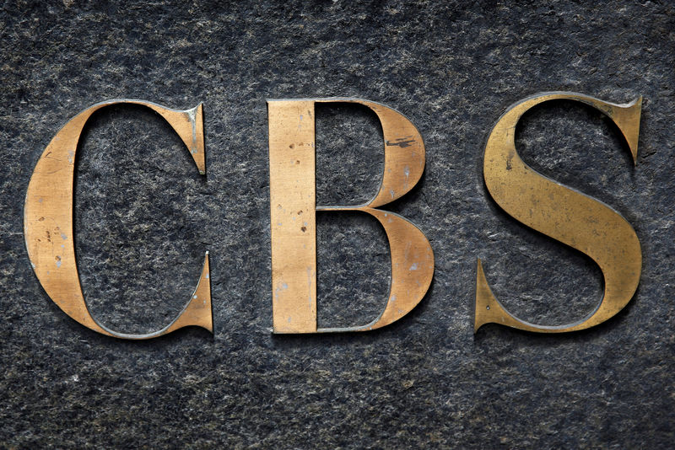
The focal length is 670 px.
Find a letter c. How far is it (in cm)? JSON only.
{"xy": [61, 227], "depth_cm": 50.9}
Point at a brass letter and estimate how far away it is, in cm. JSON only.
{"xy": [562, 216], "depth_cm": 51.2}
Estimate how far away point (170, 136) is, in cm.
51.3
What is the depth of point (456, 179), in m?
0.52
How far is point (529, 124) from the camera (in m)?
0.52
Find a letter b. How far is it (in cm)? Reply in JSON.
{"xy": [305, 210], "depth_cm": 51.1}
